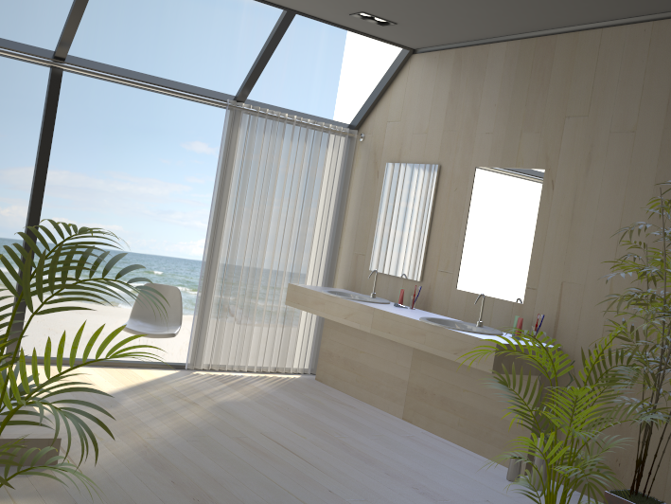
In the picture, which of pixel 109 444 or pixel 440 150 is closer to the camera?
pixel 109 444

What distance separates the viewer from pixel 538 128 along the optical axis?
5.36m

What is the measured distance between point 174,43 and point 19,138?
3.41 m

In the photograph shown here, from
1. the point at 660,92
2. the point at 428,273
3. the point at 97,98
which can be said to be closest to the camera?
the point at 660,92

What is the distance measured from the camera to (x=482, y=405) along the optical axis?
5309 mm

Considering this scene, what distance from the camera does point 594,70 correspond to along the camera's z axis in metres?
5.02

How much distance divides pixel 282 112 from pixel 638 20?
294 cm

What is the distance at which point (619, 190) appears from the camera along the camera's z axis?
4.77 m

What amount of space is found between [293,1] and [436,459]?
125 inches

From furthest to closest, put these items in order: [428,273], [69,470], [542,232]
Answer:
[428,273] > [542,232] > [69,470]

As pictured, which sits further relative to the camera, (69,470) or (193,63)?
(193,63)

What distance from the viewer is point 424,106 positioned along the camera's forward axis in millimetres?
6384

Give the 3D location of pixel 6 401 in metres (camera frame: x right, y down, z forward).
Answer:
(-0.88, 0.40, 2.28)

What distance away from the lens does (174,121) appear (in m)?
16.4

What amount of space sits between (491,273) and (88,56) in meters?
12.2

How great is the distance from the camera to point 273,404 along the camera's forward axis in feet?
19.1

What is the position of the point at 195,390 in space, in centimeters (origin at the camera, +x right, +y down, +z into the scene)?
(-97, 96, 586)

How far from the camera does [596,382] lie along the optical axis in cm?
347

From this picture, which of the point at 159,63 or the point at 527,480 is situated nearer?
the point at 527,480

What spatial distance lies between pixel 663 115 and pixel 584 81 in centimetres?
65

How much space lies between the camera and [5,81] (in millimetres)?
15191

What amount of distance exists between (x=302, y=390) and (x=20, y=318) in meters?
2.09

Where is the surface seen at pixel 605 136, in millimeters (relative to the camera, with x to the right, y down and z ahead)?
(1594, -680, 4897)
